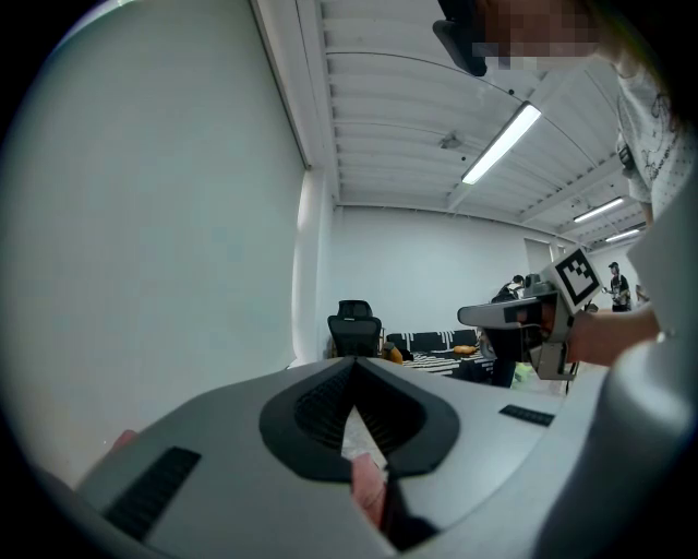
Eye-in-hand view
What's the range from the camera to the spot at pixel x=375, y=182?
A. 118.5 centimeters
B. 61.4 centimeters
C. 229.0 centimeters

C.

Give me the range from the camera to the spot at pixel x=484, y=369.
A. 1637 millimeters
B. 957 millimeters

A.

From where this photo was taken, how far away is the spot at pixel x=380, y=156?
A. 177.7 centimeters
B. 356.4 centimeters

A.

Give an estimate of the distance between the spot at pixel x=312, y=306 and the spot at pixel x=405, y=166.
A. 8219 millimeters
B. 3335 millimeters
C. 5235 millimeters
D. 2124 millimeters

D.

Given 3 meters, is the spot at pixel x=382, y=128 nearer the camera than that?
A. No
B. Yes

B.

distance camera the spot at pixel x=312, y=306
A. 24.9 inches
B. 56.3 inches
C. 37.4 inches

B.

